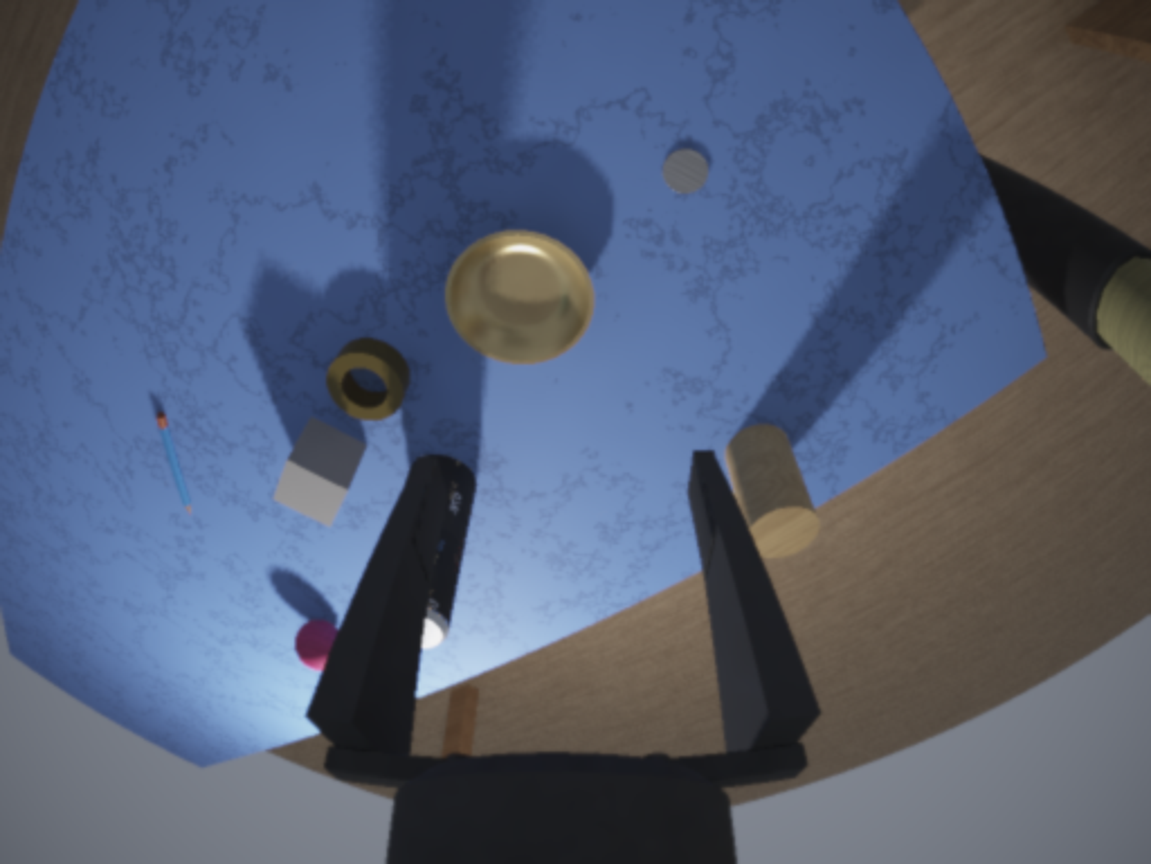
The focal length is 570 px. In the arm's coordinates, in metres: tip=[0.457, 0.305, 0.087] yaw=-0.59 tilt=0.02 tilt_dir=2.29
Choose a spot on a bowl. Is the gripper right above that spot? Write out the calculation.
Bowl: at (520, 298)
Where the gripper would land: (575, 262)
Offset right in the picture: about -0.033 m
Offset up in the picture: about -0.027 m
Picture right, in the arm's axes = (cos(yaw), sin(yaw)) = (cos(-0.59), sin(-0.59)) = (0.831, -0.556)
Picture up, in the arm's axes = (-sin(yaw), cos(yaw)) = (0.556, 0.831)
Move = offset right * picture right + offset up * picture up = -0.033 * (0.831, -0.556) + (-0.027) * (0.556, 0.831) = (-0.042, -0.004) m
Goal = tip + move = (0.457, 0.305) + (-0.042, -0.004) = (0.415, 0.301) m
Distance to move = sqrt((-0.042)^2 + (-0.004)^2) = 0.042 m
Lined up (within 0.02 m)? 0.042 >= 0.02, so no
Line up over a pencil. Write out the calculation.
Pencil: at (174, 460)
Where the gripper would land: (575, 262)
Offset right in the picture: about -0.352 m
Offset up in the picture: about -0.152 m
Picture right, in the arm's axes = (cos(yaw), sin(yaw)) = (cos(-0.59), sin(-0.59)) = (0.831, -0.556)
Picture up, in the arm's axes = (-sin(yaw), cos(yaw)) = (0.556, 0.831)
Move = offset right * picture right + offset up * picture up = -0.352 * (0.831, -0.556) + (-0.152) * (0.556, 0.831) = (-0.377, 0.069) m
Goal = tip + move = (0.457, 0.305) + (-0.377, 0.069) = (0.080, 0.374) m
Distance to move = sqrt((-0.377)^2 + 0.069^2) = 0.383 m
Lined up to begin with (within 0.02 m)? 0.383 >= 0.02, so no
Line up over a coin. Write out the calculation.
Coin: at (684, 172)
Where the gripper would land: (575, 262)
Offset right in the picture: about 0.059 m
Offset up in the picture: about 0.047 m
Picture right, in the arm's axes = (cos(yaw), sin(yaw)) = (cos(-0.59), sin(-0.59)) = (0.831, -0.556)
Picture up, in the arm's axes = (-sin(yaw), cos(yaw)) = (0.556, 0.831)
Move = offset right * picture right + offset up * picture up = 0.059 * (0.831, -0.556) + 0.047 * (0.556, 0.831) = (0.075, 0.006) m
Goal = tip + move = (0.457, 0.305) + (0.075, 0.006) = (0.532, 0.311) m
Distance to move = sqrt(0.075^2 + 0.006^2) = 0.075 m
Lined up to begin with (within 0.02 m)? 0.075 >= 0.02, so no
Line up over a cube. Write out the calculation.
Cube: at (320, 471)
Where the gripper would land: (575, 262)
Offset right in the picture: about -0.176 m
Offset up in the picture: about -0.127 m
Picture right, in the arm's axes = (cos(yaw), sin(yaw)) = (cos(-0.59), sin(-0.59)) = (0.831, -0.556)
Picture up, in the arm's axes = (-sin(yaw), cos(yaw)) = (0.556, 0.831)
Move = offset right * picture right + offset up * picture up = -0.176 * (0.831, -0.556) + (-0.127) * (0.556, 0.831) = (-0.217, -0.008) m
Goal = tip + move = (0.457, 0.305) + (-0.217, -0.008) = (0.240, 0.297) m
Distance to move = sqrt((-0.217)^2 + (-0.008)^2) = 0.217 m
Lined up to begin with (within 0.02 m)? 0.217 >= 0.02, so no
